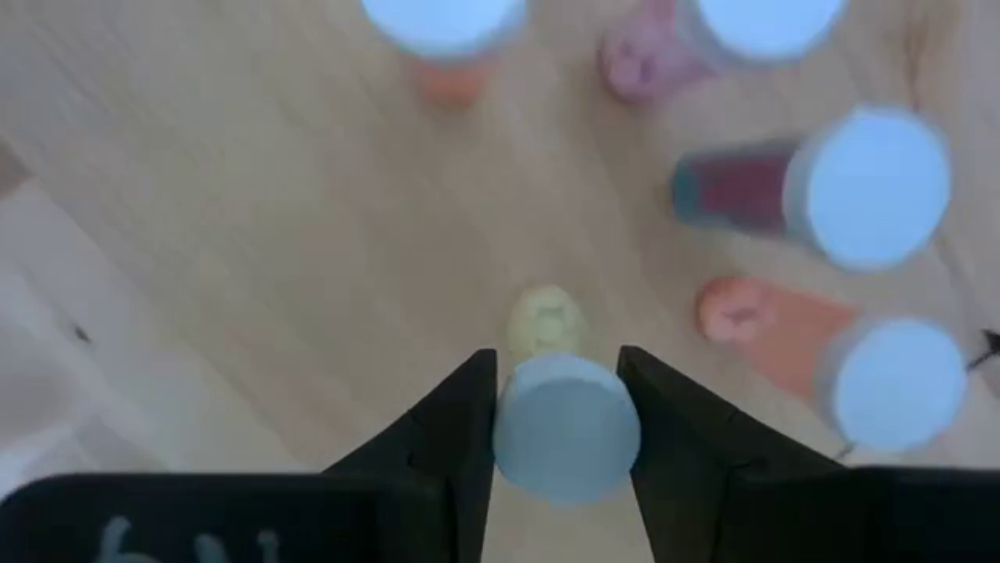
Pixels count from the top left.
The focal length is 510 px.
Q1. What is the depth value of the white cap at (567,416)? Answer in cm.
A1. 8.5 cm.

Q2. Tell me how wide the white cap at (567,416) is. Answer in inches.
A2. 1.0 in.

